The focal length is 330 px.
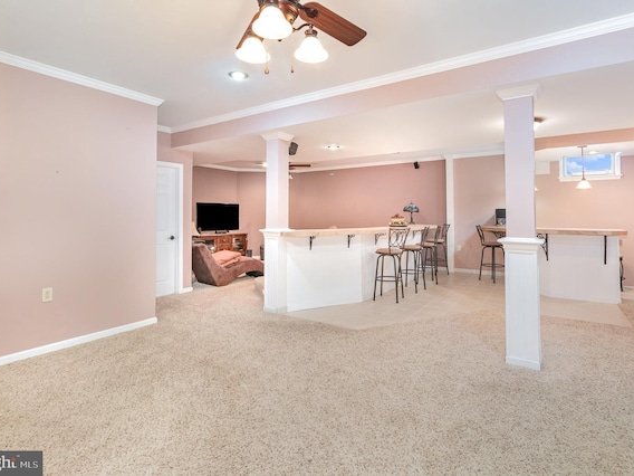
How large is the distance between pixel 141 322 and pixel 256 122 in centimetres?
258

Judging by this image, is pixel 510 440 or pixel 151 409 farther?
pixel 151 409

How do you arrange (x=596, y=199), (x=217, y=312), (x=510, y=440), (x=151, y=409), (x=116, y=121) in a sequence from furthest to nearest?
(x=596, y=199) → (x=217, y=312) → (x=116, y=121) → (x=151, y=409) → (x=510, y=440)

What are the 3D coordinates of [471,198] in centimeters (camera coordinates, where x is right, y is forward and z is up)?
(305, 641, 78)

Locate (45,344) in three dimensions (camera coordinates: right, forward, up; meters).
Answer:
(-2.36, 2.87, -0.92)

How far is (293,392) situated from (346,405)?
365 millimetres

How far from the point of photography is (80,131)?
10.1 feet

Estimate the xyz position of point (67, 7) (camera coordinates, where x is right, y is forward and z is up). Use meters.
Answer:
(-1.58, 2.10, 1.46)

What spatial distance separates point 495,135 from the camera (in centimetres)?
439

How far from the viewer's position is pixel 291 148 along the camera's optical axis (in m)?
4.62

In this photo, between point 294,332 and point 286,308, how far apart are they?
2.51 ft

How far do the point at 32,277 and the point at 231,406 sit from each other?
7.14 feet

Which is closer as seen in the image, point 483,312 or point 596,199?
point 483,312

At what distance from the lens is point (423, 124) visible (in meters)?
3.77

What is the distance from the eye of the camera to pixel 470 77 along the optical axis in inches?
105

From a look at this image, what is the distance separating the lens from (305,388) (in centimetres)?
217

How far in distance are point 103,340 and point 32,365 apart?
58 centimetres

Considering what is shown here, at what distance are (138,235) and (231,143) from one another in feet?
5.93

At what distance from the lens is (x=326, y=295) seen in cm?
419

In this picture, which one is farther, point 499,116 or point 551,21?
point 499,116

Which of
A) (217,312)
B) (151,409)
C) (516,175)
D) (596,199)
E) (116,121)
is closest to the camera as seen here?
(151,409)

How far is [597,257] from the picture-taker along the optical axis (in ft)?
14.0

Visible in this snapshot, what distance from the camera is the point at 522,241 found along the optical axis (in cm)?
247
